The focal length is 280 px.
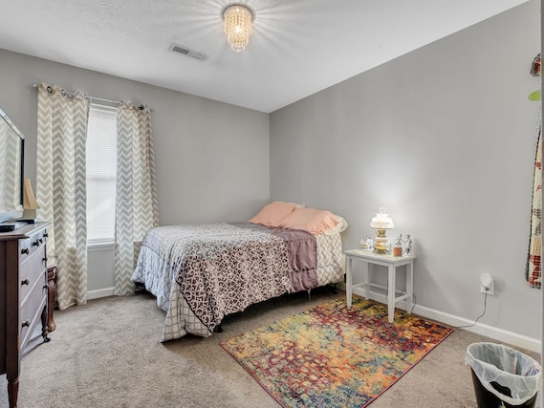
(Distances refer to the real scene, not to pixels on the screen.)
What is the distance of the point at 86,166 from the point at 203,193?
1.38 m

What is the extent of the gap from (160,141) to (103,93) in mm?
773

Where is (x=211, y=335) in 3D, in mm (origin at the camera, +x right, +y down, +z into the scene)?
(-476, 1038, 2224)

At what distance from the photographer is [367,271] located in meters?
3.02

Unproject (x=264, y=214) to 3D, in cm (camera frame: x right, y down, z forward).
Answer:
(-11, 15, 398)

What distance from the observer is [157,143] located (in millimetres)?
3481

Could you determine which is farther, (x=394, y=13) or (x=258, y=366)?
(x=394, y=13)

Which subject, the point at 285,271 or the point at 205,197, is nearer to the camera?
the point at 285,271

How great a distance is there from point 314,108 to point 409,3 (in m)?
1.76

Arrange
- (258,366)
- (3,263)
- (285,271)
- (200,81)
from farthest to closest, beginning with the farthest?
(200,81)
(285,271)
(258,366)
(3,263)

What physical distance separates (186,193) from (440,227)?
2892mm

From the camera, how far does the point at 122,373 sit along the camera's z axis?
1730 millimetres

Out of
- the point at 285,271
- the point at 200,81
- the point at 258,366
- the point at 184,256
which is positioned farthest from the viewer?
the point at 200,81

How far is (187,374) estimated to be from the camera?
173cm

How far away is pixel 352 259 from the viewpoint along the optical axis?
117 inches

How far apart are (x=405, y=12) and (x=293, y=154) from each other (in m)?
2.16

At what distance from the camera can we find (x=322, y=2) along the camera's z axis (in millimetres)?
2073

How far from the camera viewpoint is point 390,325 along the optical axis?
2439mm

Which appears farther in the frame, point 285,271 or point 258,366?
point 285,271

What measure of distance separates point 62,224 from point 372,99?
3483 millimetres

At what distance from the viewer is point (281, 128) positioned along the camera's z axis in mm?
4322

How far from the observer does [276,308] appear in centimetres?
282

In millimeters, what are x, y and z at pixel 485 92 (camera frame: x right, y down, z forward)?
(1693, -890, 2307)
